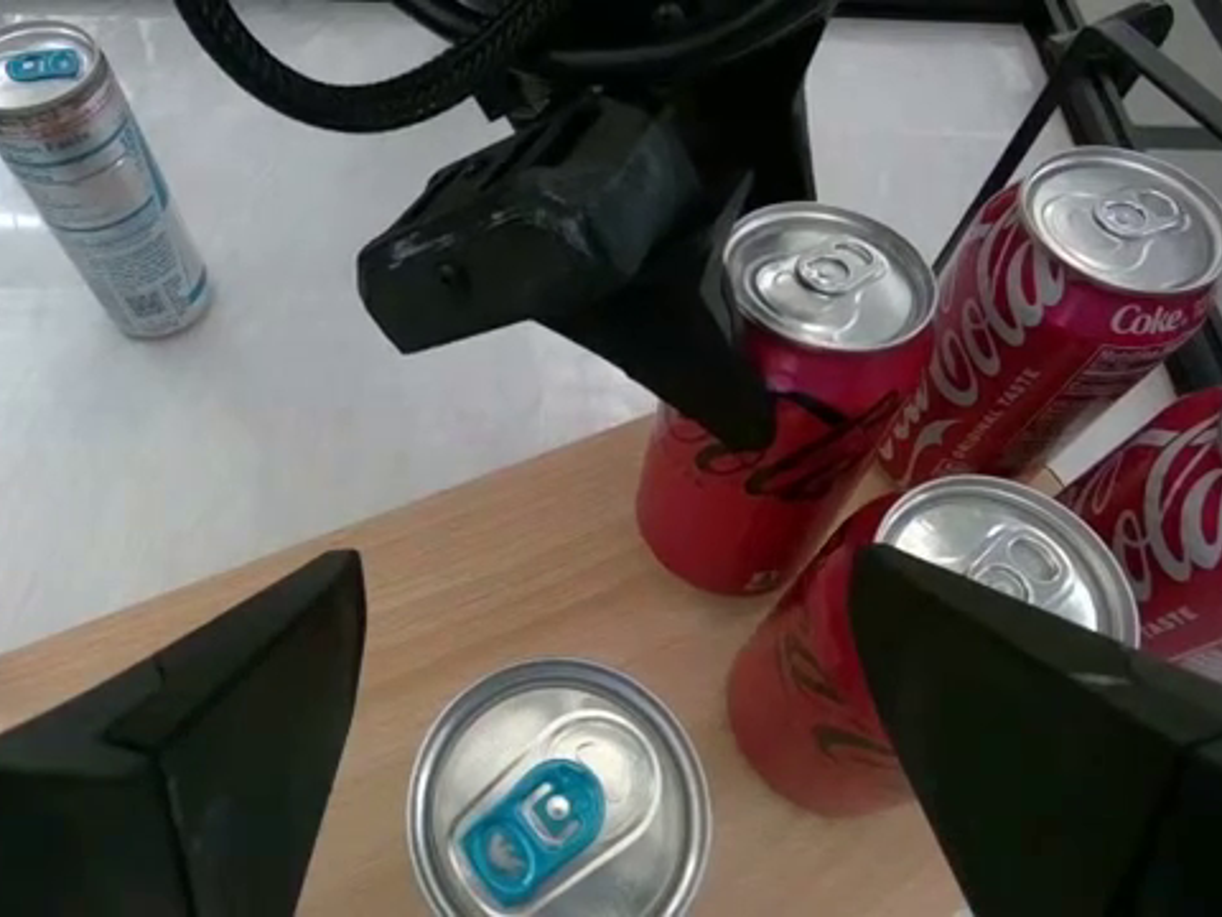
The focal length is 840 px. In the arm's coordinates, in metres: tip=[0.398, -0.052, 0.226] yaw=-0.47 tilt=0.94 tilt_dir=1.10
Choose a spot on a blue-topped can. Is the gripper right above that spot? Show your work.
Blue-topped can: pixel (558, 793)
Where the gripper would land: (584, 703)
Offset right in the picture ≈ -0.005 m
Offset up in the picture ≈ -0.015 m
Picture right, in the arm's axes = (cos(yaw), sin(yaw)) = (cos(-0.47), sin(-0.47)) = (0.892, -0.453)
Picture up, in the arm's axes = (-sin(yaw), cos(yaw)) = (0.453, 0.892)
Move = offset right × picture right + offset up × picture up = -0.005 × (0.892, -0.453) + (-0.015) × (0.453, 0.892) = (-0.011, -0.011) m
Target = tip + move = (0.398, -0.052) + (-0.011, -0.011) = (0.387, -0.063) m
Distance to move = √((-0.011)² + (-0.011)²) = 0.016 m
Lined up (within 0.02 m)? 0.016 < 0.02, so yes
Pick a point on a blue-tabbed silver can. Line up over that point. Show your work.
Blue-tabbed silver can: pixel (36, 85)
Where the gripper would land: (584, 703)
Offset right in the picture ≈ -0.190 m
Offset up in the picture ≈ 0.232 m
Picture right, in the arm's axes = (cos(yaw), sin(yaw)) = (cos(-0.47), sin(-0.47)) = (0.892, -0.453)
Picture up, in the arm's axes = (-sin(yaw), cos(yaw)) = (0.453, 0.892)
Move = offset right × picture right + offset up × picture up = -0.190 × (0.892, -0.453) + 0.232 × (0.453, 0.892) = (-0.064, 0.293) m
Target = tip + move = (0.398, -0.052) + (-0.064, 0.293) = (0.334, 0.241) m
Distance to move = √((-0.064)² + 0.293²) = 0.300 m
Lined up before moving (within 0.02 m)? 0.300 ≥ 0.02, so no
